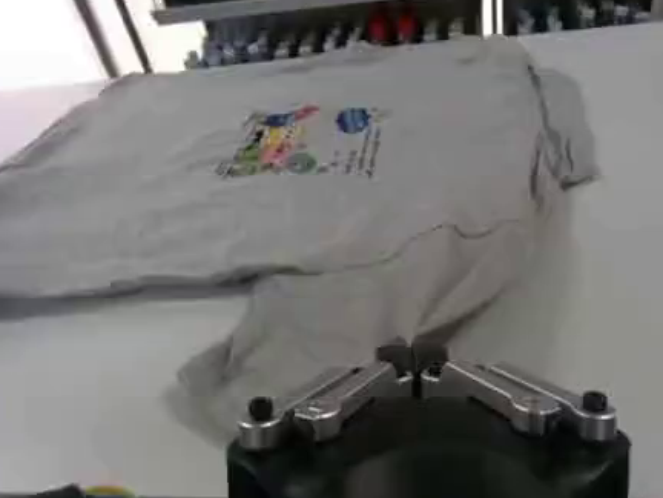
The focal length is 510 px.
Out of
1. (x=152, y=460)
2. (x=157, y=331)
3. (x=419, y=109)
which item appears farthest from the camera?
(x=419, y=109)

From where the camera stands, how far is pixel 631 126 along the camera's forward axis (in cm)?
41.0

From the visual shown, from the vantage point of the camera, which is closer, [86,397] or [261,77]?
[86,397]

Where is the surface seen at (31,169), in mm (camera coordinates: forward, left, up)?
(560, 303, 81)

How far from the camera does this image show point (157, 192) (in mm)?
471

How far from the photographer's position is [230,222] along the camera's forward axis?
40.8 centimetres

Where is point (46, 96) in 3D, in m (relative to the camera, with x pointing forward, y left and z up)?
(0.779, 0.403, 0.218)

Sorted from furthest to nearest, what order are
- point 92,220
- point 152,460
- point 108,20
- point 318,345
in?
point 108,20 > point 92,220 > point 318,345 > point 152,460

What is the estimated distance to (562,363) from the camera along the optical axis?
248 mm

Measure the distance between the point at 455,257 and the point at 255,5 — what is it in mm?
1287

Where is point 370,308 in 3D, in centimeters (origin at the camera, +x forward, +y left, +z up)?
(30.0, -2.4, -3.5)

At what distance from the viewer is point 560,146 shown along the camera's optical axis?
1.329 feet

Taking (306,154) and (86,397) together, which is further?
(306,154)

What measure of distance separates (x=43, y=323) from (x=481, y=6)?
118.2 centimetres

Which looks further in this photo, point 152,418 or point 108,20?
point 108,20

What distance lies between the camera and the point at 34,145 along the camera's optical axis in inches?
24.17

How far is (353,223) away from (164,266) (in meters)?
0.136

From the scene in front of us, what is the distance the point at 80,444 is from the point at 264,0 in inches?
52.71

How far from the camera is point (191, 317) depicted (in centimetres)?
33.8

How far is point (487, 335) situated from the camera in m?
0.273

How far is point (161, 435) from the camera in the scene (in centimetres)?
27.1

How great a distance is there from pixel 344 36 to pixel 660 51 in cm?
111.6

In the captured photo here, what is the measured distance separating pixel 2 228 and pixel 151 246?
162 mm
